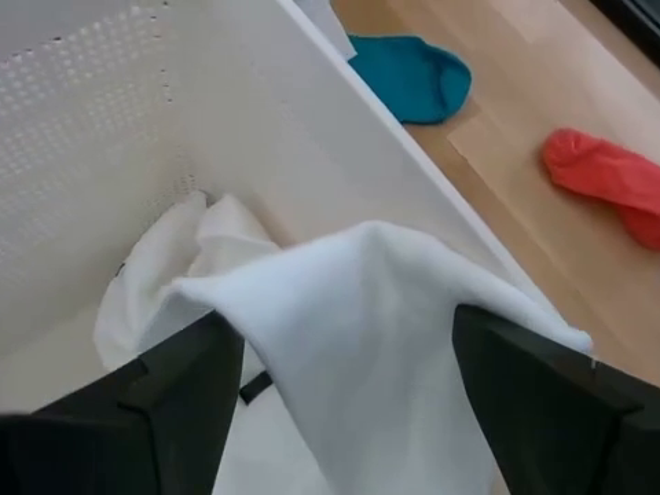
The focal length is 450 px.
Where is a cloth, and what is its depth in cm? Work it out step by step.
Location: (417, 76)
Endpoints: (410, 36), (410, 123)
Size in pixels = 123 - 36 = 87 px
Physical size ≈ 7.2 cm
Depth = focal length · physical size / size in pixels = 450 · 7.2 / 87 = 37.2 cm
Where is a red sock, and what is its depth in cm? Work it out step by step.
Location: (597, 169)
Endpoints: (625, 224), (651, 161)
Size in pixels = √((651 - 625)² + (224 - 161)²) = 68 px
Physical size ≈ 5.0 cm
Depth = focal length · physical size / size in pixels = 450 · 5.0 / 68 = 33.1 cm
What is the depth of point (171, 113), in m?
0.213
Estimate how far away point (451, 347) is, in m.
0.115
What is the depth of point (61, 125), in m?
0.177
